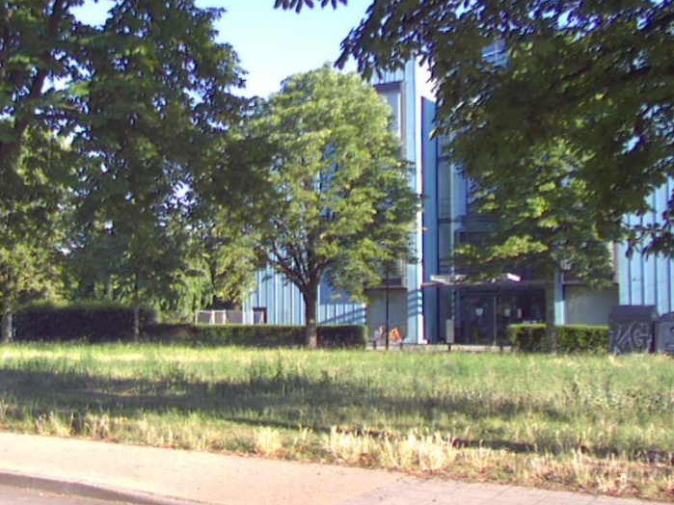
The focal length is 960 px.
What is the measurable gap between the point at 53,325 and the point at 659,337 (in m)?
30.5

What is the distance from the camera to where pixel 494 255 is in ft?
105

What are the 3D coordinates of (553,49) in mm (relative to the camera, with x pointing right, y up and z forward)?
(2117, 2016, 10809)

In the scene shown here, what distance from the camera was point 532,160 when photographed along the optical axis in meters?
14.2

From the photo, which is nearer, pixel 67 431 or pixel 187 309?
pixel 67 431

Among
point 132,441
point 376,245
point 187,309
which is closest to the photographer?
point 132,441

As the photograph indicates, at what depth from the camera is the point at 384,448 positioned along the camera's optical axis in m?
9.00

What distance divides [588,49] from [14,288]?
110 feet

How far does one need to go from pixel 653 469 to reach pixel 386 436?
273cm

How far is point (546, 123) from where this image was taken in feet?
42.0

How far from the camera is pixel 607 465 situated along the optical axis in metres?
8.14

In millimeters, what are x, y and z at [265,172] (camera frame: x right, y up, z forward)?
(-963, 1023, 12947)

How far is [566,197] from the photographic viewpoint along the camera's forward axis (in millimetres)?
32137

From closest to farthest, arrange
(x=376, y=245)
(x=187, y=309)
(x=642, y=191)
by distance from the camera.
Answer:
(x=642, y=191)
(x=376, y=245)
(x=187, y=309)

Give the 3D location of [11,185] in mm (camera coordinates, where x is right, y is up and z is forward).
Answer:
(-5027, 1055, 14432)

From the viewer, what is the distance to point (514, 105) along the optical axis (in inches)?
480

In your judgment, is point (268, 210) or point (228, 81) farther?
point (268, 210)

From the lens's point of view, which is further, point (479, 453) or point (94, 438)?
point (94, 438)

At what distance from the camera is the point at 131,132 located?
11.6 meters

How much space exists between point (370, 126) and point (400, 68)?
23.6 meters

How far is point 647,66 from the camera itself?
11.7 m

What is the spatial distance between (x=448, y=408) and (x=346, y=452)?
155 inches

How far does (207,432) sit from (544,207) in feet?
78.2
